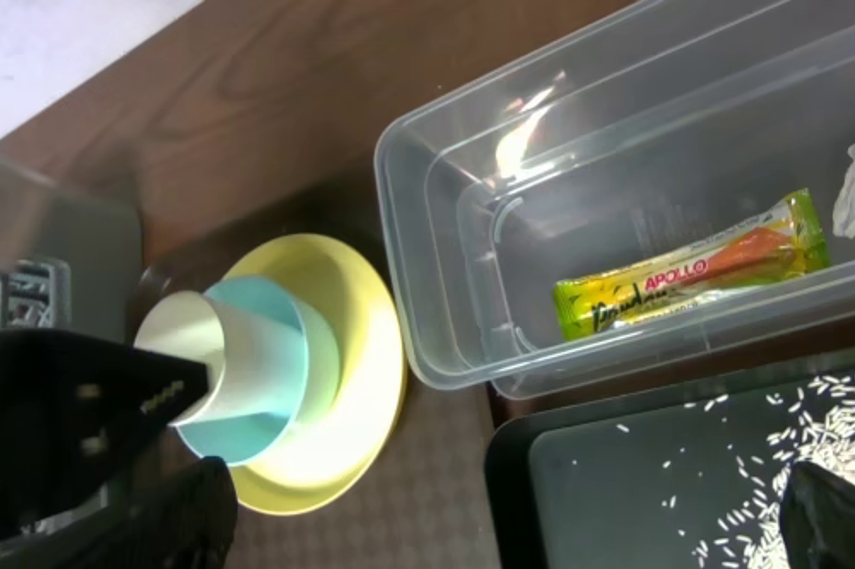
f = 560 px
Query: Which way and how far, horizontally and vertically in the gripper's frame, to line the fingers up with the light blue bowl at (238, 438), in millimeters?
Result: The gripper should go 167mm left and 150mm down.
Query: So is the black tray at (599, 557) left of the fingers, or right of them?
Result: For the black tray at (599, 557), it's right.
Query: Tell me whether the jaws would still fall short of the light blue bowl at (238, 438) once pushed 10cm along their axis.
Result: Yes.
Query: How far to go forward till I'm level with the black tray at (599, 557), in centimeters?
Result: Around 13.9cm to go.
